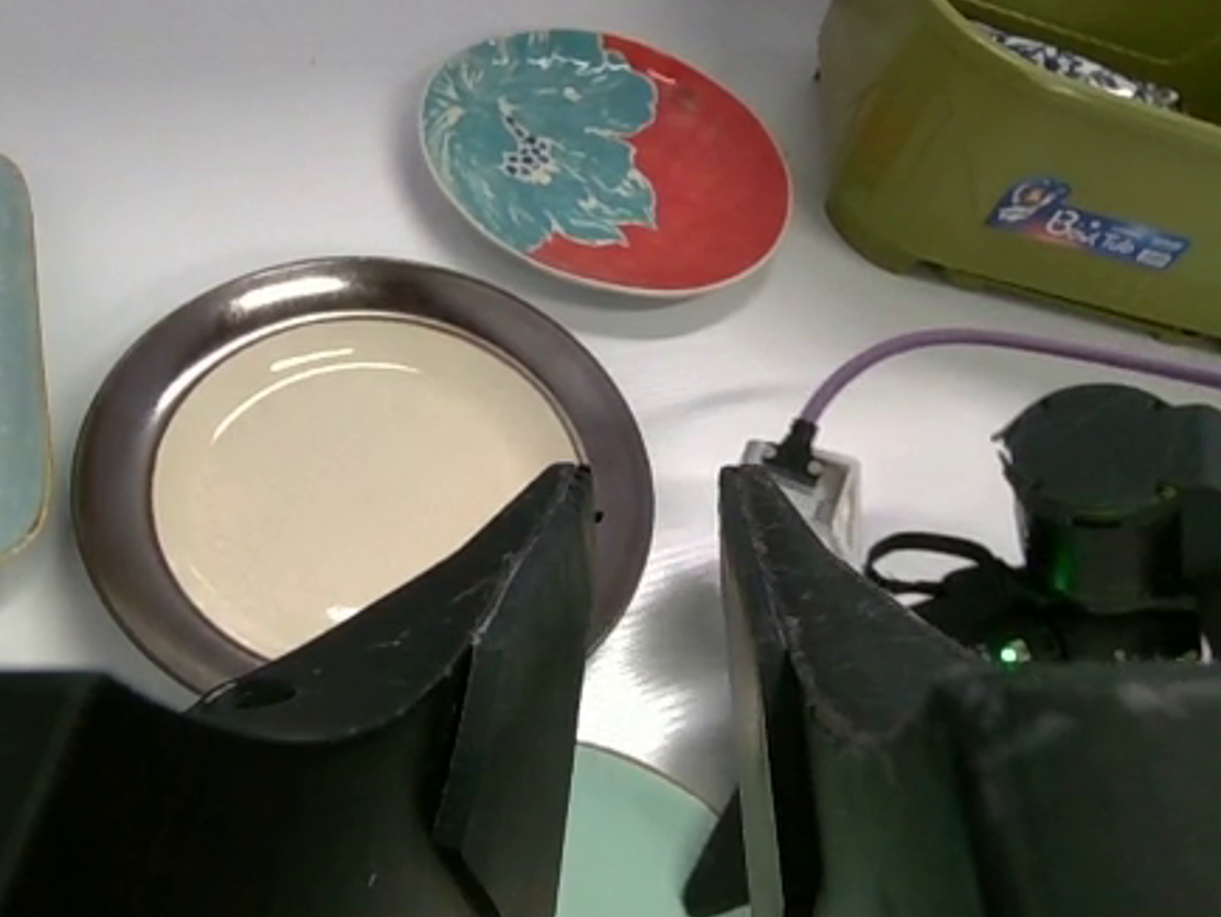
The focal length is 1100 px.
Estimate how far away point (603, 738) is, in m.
0.427
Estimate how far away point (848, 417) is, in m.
0.577
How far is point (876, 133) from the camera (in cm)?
61.9
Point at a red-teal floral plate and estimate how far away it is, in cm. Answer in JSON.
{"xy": [589, 150], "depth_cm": 63.1}
